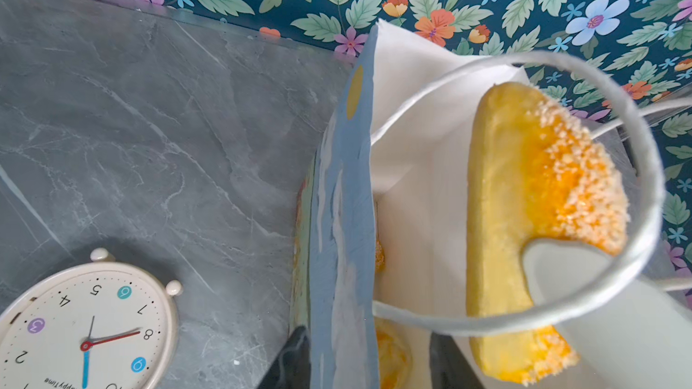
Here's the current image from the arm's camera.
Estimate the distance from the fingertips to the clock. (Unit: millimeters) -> It's 298mm.
